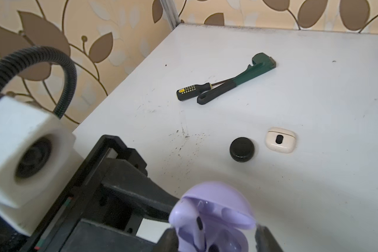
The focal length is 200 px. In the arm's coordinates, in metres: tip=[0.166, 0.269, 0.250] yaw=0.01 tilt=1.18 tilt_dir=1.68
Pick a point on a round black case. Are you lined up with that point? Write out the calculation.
Round black case: pixel (242, 149)
Where the gripper would land if lowered vertically: (224, 250)
Offset right in the picture ~ 0.005 m
Offset up in the picture ~ 0.192 m
Picture right, in the arm's axes = (cos(yaw), sin(yaw)) = (cos(0.01), sin(0.01)) = (1.000, 0.010)
Picture up, in the arm's axes = (-sin(yaw), cos(yaw)) = (-0.010, 1.000)
Move = offset right * picture right + offset up * picture up = 0.005 * (1.000, 0.010) + 0.192 * (-0.010, 1.000) = (0.003, 0.192) m
New position = tip + move = (0.166, 0.269) + (0.003, 0.192) = (0.169, 0.461) m
Distance to move = sqrt(0.003**2 + 0.192**2) = 0.192 m
Lined up (within 0.02 m)? 0.192 >= 0.02, so no
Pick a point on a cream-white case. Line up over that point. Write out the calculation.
Cream-white case: pixel (279, 140)
Where the gripper would land if lowered vertically: (224, 250)
Offset right in the picture ~ 0.076 m
Offset up in the picture ~ 0.196 m
Picture right, in the arm's axes = (cos(yaw), sin(yaw)) = (cos(0.01), sin(0.01)) = (1.000, 0.010)
Picture up, in the arm's axes = (-sin(yaw), cos(yaw)) = (-0.010, 1.000)
Move = offset right * picture right + offset up * picture up = 0.076 * (1.000, 0.010) + 0.196 * (-0.010, 1.000) = (0.074, 0.197) m
New position = tip + move = (0.166, 0.269) + (0.074, 0.197) = (0.240, 0.466) m
Distance to move = sqrt(0.074**2 + 0.197**2) = 0.210 m
Lined up before moving (within 0.02 m)? 0.210 >= 0.02, so no
